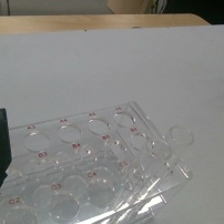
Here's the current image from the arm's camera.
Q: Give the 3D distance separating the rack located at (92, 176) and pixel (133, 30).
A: 39.0 cm.
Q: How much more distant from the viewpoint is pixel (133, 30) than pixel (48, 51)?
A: 12.2 cm.
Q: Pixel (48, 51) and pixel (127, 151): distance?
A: 24.6 cm.
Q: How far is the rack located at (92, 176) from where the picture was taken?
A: 15.2 cm.
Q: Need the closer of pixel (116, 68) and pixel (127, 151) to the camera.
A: Pixel (127, 151).
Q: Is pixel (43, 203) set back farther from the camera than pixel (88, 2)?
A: Nope.
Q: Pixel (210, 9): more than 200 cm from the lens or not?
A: Nope.
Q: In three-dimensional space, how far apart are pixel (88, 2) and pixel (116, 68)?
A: 210.8 cm.
